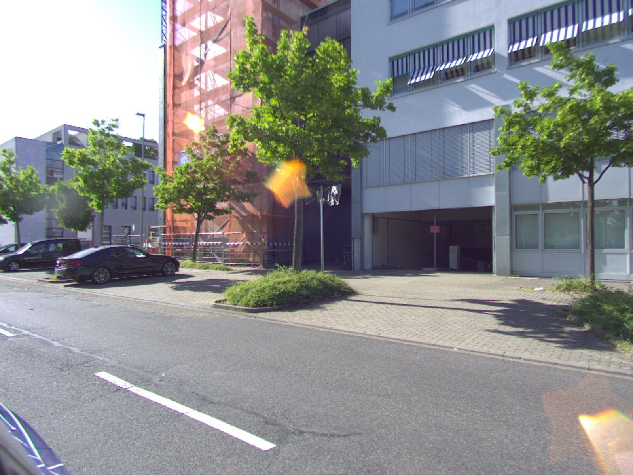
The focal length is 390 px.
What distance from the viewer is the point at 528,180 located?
14.9 m

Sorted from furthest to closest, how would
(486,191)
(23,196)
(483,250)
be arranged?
(483,250) > (23,196) > (486,191)

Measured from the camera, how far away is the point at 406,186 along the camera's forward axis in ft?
59.6

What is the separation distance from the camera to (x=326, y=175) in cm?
1195

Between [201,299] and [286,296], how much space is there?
125 inches

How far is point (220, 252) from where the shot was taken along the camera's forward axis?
24871 millimetres

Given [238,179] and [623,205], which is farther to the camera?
[238,179]

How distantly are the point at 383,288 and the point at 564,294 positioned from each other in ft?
16.5

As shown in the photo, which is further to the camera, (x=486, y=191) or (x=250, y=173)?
(x=250, y=173)

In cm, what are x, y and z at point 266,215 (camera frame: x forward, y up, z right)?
(2270, 120, -286)

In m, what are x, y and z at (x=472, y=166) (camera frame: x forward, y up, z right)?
(16.18, 2.89, 6.53)

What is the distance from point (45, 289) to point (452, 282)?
1489 cm

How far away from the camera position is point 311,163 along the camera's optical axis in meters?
10.3

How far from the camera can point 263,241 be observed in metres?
21.9

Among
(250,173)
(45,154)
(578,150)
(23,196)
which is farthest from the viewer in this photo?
(45,154)

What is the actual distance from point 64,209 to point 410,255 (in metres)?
26.0

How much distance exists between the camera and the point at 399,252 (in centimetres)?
2311

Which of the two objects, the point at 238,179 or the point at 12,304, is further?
the point at 238,179

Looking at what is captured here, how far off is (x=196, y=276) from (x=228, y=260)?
7891 millimetres

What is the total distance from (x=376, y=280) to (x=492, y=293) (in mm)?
4729

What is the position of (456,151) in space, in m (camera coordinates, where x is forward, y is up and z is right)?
(16.61, 3.58, 6.01)

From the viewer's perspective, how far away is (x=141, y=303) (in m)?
10.8

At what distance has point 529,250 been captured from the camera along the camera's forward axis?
14997 mm
